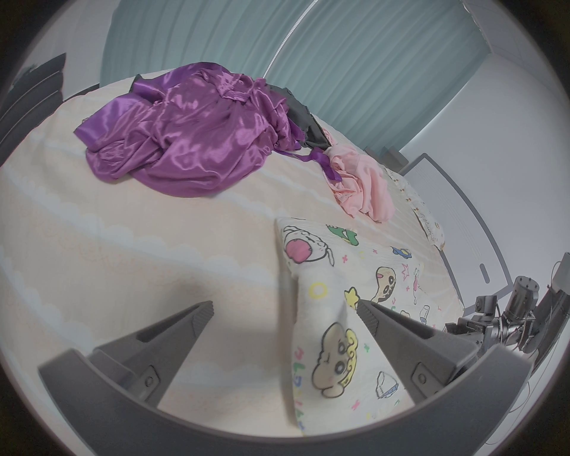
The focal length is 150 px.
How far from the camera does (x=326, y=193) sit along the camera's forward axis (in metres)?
0.277

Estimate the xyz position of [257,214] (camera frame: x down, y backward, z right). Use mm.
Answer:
(-15, -164, -29)

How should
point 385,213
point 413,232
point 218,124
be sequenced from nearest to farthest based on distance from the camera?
point 218,124 → point 385,213 → point 413,232

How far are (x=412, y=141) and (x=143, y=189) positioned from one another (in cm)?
223.0

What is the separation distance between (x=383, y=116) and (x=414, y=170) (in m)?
0.644

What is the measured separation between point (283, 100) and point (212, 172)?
21.3 cm

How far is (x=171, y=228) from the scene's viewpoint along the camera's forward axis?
10.7cm

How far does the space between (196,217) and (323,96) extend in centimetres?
152.5

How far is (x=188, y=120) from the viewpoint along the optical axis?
118 millimetres

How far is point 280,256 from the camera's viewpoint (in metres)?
0.149

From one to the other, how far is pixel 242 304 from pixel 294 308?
0.150 feet

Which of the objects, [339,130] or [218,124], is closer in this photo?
[218,124]

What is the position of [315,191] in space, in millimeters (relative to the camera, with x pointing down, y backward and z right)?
(-63, -259, 55)

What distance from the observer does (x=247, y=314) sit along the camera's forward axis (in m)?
0.103

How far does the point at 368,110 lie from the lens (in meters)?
1.144

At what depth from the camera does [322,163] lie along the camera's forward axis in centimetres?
33.4

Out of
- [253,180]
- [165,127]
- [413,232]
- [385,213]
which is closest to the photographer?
[165,127]

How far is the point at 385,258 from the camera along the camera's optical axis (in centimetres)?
17.0

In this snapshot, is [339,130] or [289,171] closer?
[289,171]

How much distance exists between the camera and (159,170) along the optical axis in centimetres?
10.5

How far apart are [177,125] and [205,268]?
136 millimetres

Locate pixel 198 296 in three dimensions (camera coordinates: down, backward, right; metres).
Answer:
(0.047, -0.093, -0.059)

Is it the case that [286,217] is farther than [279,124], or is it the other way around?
[279,124]
